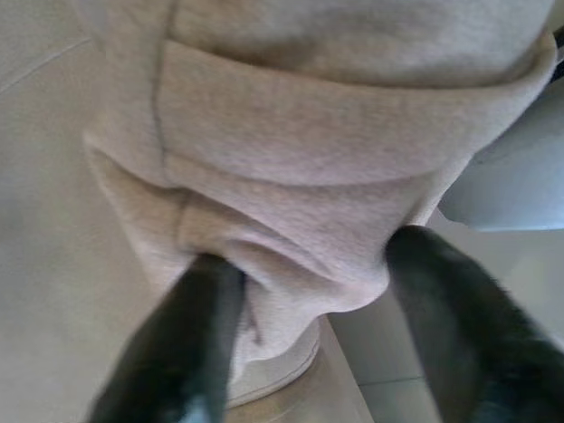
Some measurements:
What's the camera depth reading for the spot at (243, 208) in cm? -> 7.6 cm
The spot at (458, 99) to the spot at (243, 208), how far in cm? -> 4.5 cm
How far away from the viewer does the spot at (520, 74) sit in cm? -> 7.1 cm
What depth would a depth sensor at the camera report for the spot at (77, 264) in cm? -> 24.3 cm
Depth reading at the spot at (458, 99) in cm? -> 6.5 cm
Guess how far the spot at (195, 191) is from the lens. Give it in cm. -> 7.9 cm
Give the depth of the spot at (20, 145) relative to the camera. Give it in cm. -> 22.1 cm
